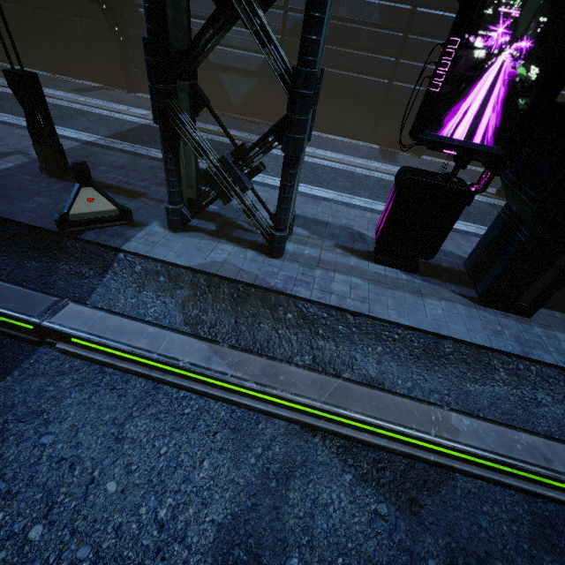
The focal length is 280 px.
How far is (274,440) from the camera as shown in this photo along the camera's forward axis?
4770mm

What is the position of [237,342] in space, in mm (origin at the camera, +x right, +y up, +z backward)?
(-938, -1254, -5945)

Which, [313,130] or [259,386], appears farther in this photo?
[313,130]

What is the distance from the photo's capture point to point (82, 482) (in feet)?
13.1

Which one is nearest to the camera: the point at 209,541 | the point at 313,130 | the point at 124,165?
the point at 209,541

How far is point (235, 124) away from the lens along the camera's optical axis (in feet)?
51.2

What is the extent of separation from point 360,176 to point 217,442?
11407mm

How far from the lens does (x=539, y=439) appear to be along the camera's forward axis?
15.4 ft

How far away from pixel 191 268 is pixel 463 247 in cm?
800

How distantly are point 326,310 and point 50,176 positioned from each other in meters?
8.82

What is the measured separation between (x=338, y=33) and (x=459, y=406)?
56.4ft

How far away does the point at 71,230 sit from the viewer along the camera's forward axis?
643 cm

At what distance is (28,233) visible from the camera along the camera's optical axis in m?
6.52

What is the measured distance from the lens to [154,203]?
26.1 ft

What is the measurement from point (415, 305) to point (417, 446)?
276cm

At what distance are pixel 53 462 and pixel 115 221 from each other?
503cm

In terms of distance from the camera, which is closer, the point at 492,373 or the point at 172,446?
the point at 172,446

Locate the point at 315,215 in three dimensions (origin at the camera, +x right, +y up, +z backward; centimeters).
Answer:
(103, 208, -881)

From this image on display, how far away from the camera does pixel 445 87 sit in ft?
16.4

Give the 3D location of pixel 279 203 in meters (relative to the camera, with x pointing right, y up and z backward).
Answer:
(-0.07, 1.68, -6.00)

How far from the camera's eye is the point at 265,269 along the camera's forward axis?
6441 mm

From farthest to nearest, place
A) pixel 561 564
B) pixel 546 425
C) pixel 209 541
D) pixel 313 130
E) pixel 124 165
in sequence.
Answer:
pixel 313 130, pixel 124 165, pixel 546 425, pixel 561 564, pixel 209 541

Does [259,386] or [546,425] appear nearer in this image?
[259,386]
